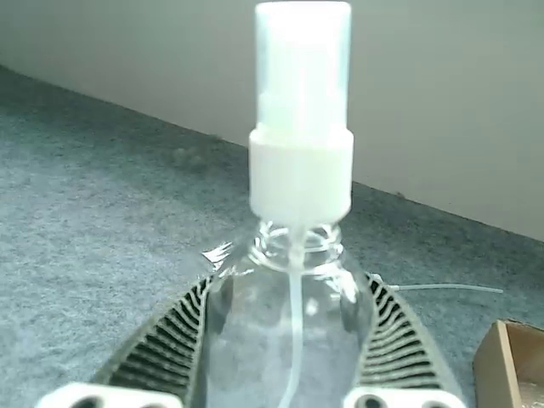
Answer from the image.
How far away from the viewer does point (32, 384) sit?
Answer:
Estimated at 20.7 centimeters.
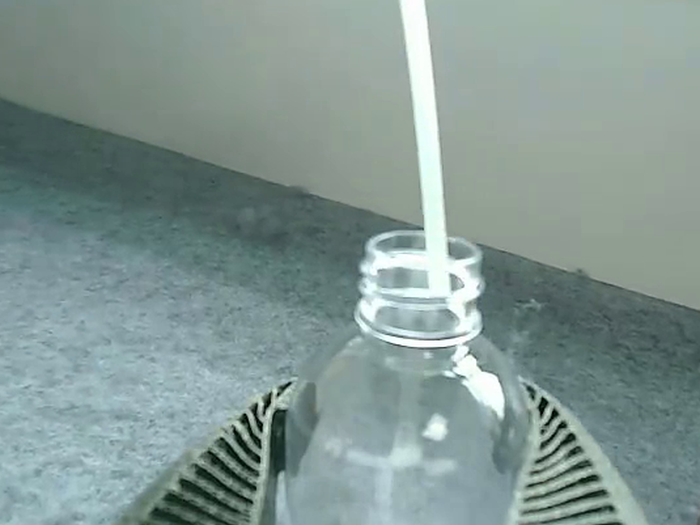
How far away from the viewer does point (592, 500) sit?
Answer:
Estimated at 8.2 centimeters.
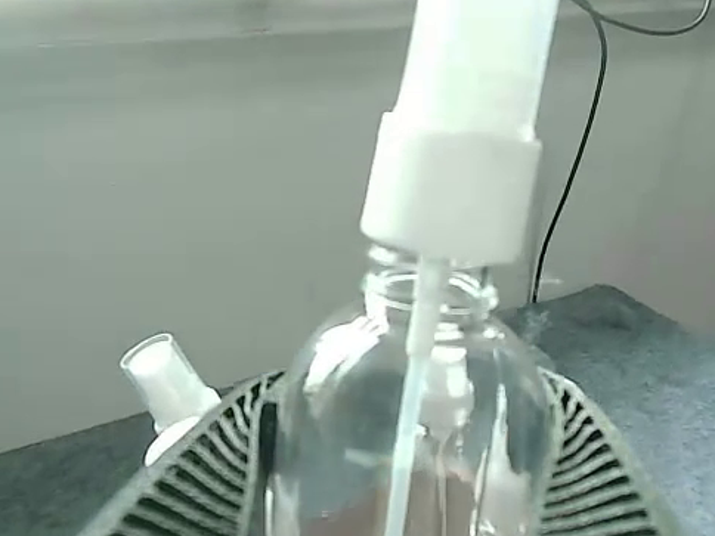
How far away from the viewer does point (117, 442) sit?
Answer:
Estimated at 43.8 centimeters.
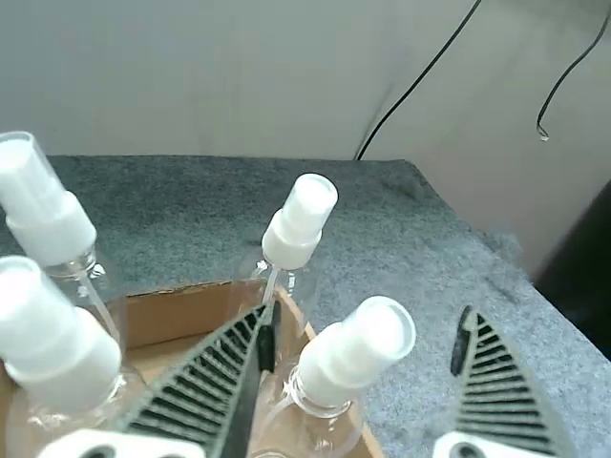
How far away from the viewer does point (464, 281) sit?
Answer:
Estimated at 39.9 centimeters.
